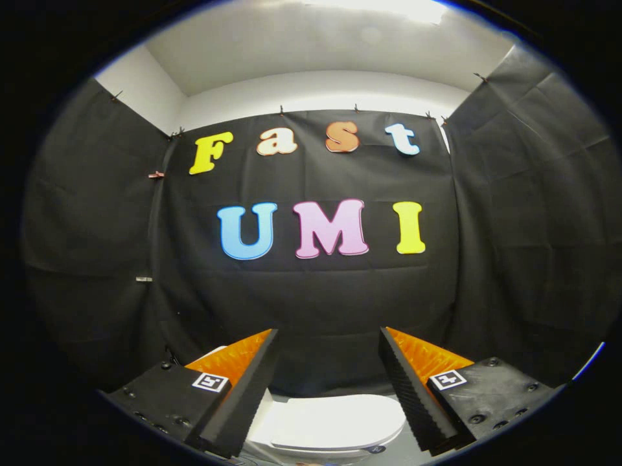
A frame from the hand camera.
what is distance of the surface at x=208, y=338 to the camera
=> approximately 94.4 centimeters
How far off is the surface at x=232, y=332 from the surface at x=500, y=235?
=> approximately 150.5 centimeters
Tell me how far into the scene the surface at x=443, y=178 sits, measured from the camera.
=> approximately 116.6 centimeters
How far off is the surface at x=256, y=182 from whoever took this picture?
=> approximately 116.8 centimeters
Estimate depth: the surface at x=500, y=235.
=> approximately 75.9 centimeters
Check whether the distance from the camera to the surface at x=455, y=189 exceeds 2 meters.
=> no
